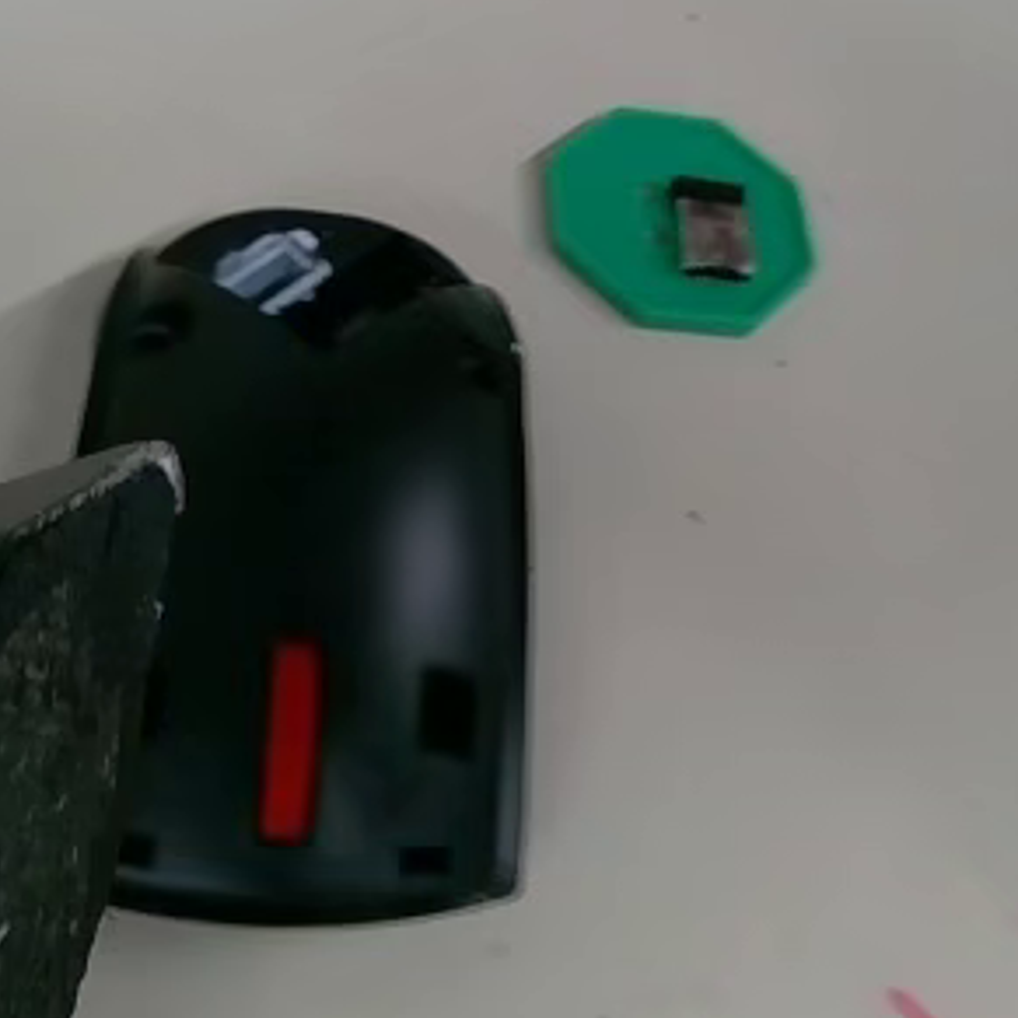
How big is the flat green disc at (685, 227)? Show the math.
True size ≈ 4.6 cm
Endpoints: (574, 134), (778, 305)
Apparent size = √((778 - 574)² + (305 - 134)²) = 266 px
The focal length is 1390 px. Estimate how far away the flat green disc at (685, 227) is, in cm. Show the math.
Depth = focal length × true size / apparent size = 1390 × 4.6 / 266 = 24.0 cm
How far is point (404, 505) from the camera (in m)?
0.17
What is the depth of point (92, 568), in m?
0.09
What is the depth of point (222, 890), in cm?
14.7
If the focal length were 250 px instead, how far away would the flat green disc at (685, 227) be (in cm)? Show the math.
Depth = focal length × true size / apparent size = 250 × 4.6 / 266 = 4.3 cm
